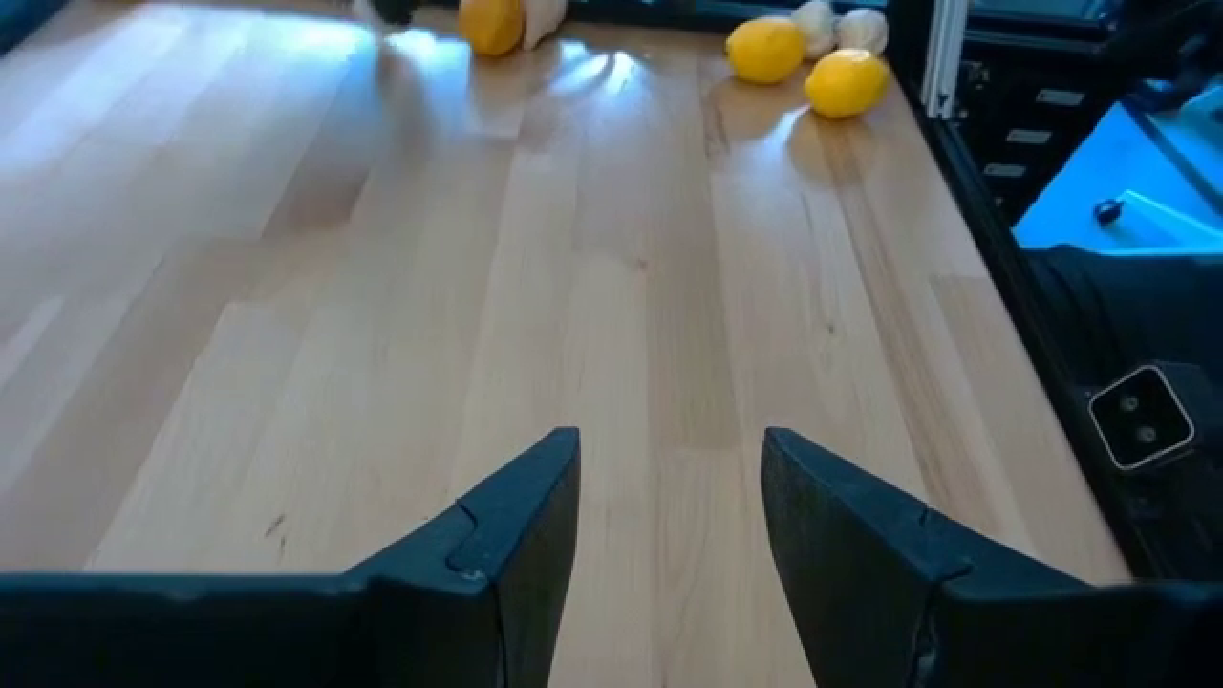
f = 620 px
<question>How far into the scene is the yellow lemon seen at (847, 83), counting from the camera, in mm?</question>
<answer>approximately 478 millimeters</answer>
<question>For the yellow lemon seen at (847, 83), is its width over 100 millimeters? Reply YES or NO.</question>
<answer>NO</answer>
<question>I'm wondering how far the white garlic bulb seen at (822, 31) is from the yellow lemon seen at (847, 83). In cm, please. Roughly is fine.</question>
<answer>approximately 8 centimeters</answer>
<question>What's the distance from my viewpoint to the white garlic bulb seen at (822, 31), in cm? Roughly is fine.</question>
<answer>approximately 52 centimeters</answer>
